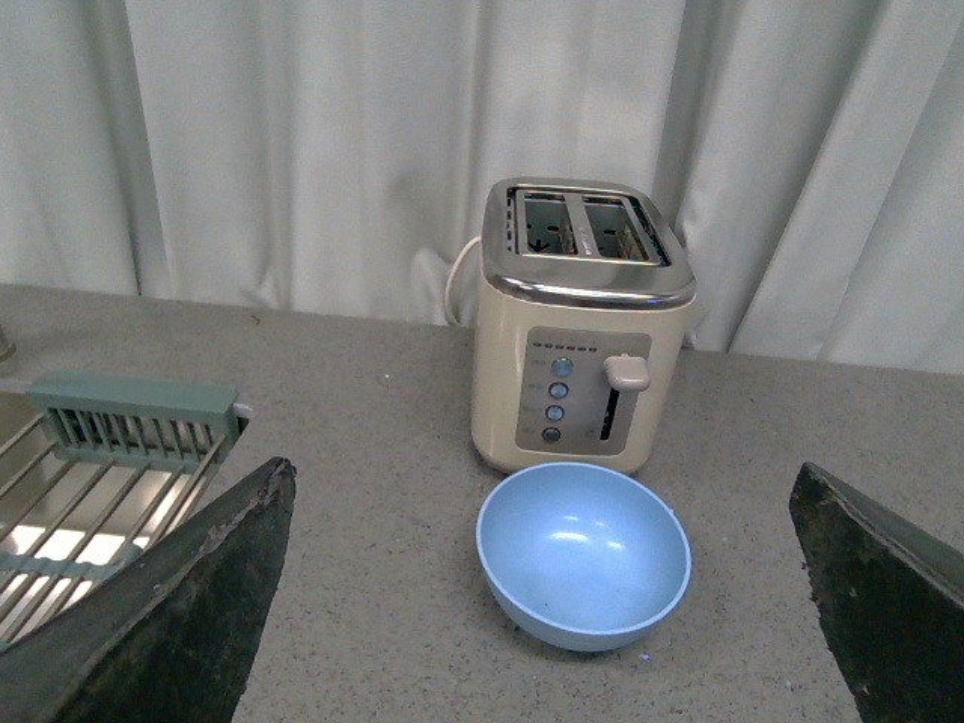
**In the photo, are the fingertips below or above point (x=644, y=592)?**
The fingertips appear above point (x=644, y=592) in the photo.

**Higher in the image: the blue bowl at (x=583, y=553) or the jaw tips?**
The jaw tips are higher in the image.

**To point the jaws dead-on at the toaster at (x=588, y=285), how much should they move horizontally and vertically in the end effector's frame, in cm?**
The in-plane displacement from the gripper axis to the toaster at (x=588, y=285) amounts to 6cm to the right and 8cm down.

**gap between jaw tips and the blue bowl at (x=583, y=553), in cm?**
The fingertips are 36cm from the blue bowl at (x=583, y=553).

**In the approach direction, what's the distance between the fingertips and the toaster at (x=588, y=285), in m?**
Something like 0.29m.

